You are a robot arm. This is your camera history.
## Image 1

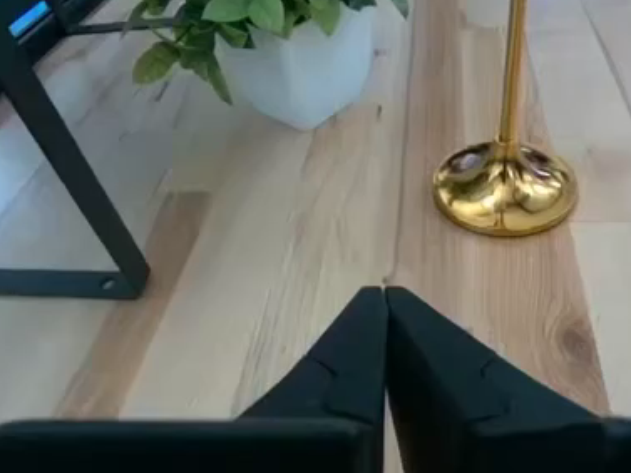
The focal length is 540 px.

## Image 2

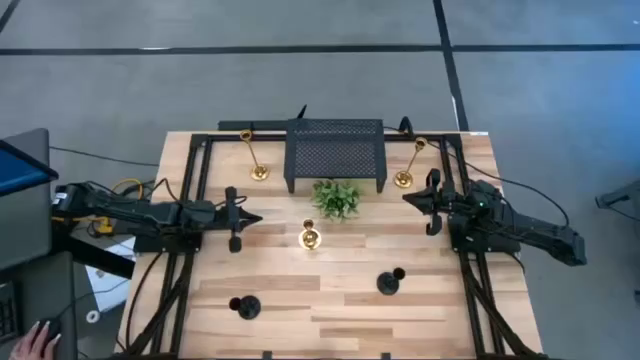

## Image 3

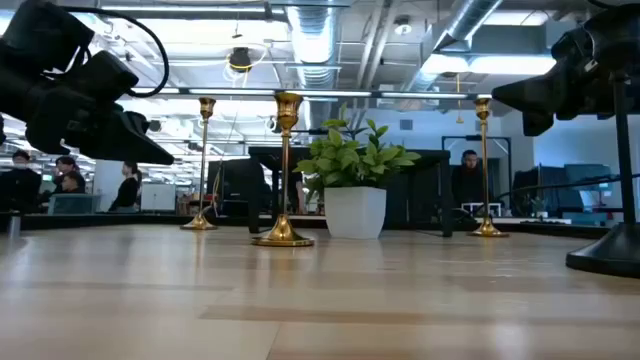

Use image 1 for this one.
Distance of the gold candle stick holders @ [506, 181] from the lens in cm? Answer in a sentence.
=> In camera coordinates, the gold candle stick holders @ [506, 181] has a depth of 25 centimetres.
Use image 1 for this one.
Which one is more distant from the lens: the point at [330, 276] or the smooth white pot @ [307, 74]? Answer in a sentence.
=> Comparing how far the point at [330, 276] and the smooth white pot @ [307, 74] are from the camera, the farther is the smooth white pot @ [307, 74].
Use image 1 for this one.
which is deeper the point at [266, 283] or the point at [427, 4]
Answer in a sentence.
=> Of the point at [266, 283] and the point at [427, 4], the one sitting further away is the point at [427, 4].
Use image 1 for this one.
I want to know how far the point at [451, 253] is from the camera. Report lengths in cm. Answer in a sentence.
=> The camera is separated from the point at [451, 253] by 25 centimetres.
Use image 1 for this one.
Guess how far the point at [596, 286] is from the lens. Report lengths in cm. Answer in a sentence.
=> The point at [596, 286] appears at a camera distance of 22 centimetres.
